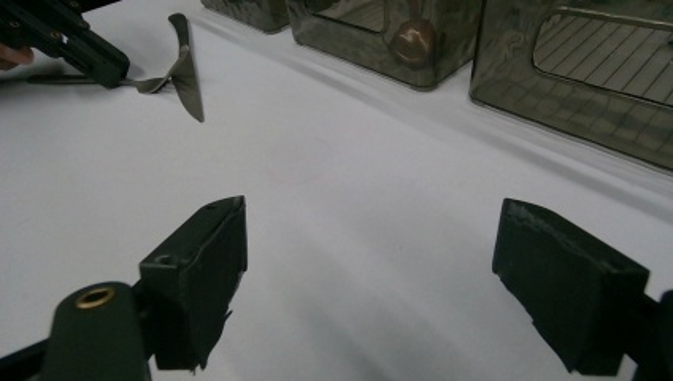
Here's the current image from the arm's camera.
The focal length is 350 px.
pixel 124,210 camera depth: 7.7 in
range to pixel 270,42: 12.5 in
depth to pixel 610,262: 2.5 in
larger camera distance pixel 81,202 or pixel 196,346: pixel 81,202
which nearer pixel 167,205 or pixel 564,356: pixel 564,356
